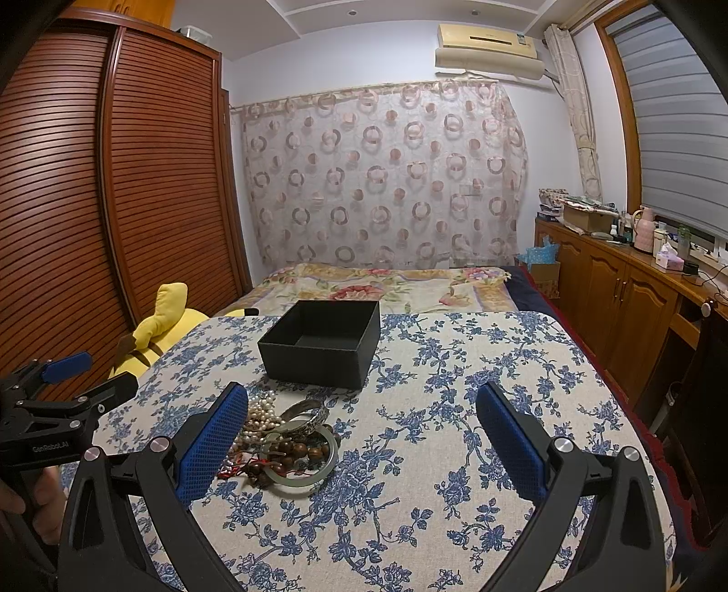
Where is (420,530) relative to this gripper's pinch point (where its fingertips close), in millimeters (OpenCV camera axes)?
(42, 130, 28)

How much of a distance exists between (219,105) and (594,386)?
175.2 cm

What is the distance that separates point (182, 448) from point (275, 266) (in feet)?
8.102

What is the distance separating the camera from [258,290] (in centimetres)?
140.4

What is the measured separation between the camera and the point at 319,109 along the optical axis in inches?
70.72

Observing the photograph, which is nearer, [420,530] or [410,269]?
[420,530]

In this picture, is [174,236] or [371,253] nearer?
[174,236]

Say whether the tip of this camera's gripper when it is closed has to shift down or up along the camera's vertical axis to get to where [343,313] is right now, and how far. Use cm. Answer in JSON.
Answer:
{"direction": "up", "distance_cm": 2.7}

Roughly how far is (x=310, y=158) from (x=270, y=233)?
0.728 meters

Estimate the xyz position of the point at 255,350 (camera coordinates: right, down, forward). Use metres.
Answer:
(-0.168, 0.068, 0.413)

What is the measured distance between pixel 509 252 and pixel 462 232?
0.428m

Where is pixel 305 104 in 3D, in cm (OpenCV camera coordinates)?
(-45.2, -162.6, 178.3)

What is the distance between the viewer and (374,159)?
1.930 metres

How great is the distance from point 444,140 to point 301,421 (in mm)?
2157

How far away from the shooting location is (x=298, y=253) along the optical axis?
2.315m

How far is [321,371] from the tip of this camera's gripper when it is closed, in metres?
0.196

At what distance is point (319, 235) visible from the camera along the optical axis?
2.227 m

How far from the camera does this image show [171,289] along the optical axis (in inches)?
25.43

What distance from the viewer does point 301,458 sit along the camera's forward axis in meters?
0.231

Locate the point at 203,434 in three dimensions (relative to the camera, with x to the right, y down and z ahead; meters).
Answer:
(-0.050, 0.040, 0.072)

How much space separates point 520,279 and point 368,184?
52.51 inches

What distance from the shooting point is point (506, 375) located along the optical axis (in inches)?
11.94

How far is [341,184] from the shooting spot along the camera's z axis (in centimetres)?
204.0

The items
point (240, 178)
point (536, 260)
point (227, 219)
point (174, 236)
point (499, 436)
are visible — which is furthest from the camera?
point (240, 178)

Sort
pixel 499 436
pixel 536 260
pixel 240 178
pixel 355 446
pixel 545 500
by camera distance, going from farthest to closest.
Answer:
1. pixel 240 178
2. pixel 536 260
3. pixel 355 446
4. pixel 499 436
5. pixel 545 500

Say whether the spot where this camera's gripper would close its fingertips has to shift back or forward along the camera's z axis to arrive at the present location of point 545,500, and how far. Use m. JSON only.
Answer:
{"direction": "back", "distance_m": 0.087}

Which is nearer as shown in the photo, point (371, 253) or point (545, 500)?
point (545, 500)
